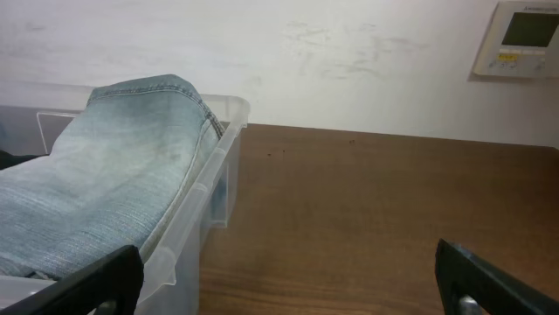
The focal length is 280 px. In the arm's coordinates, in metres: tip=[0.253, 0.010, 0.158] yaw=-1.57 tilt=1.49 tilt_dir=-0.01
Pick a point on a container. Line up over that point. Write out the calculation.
Container: pixel (41, 106)
Where the gripper would land: below the image
Error right in the image ~ -0.312 m
Error up in the image ~ 0.289 m
Image right, in the arm's axes = (cos(yaw), sin(yaw)) = (cos(-1.57), sin(-1.57)) = (0.001, -1.000)
Image up, in the arm's axes = (-sin(yaw), cos(yaw)) = (1.000, 0.001)
Move = error right * image right + error up * image up = -0.312 * (0.001, -1.000) + 0.289 * (1.000, 0.001) = (0.289, 0.312) m
Goal = tip + move = (0.253, 0.010) + (0.289, 0.312) = (0.542, 0.322) m
Distance to move = sqrt(0.289**2 + 0.312**2) = 0.425 m
Lined up before the move (within 0.02 m)? 0.425 >= 0.02, so no
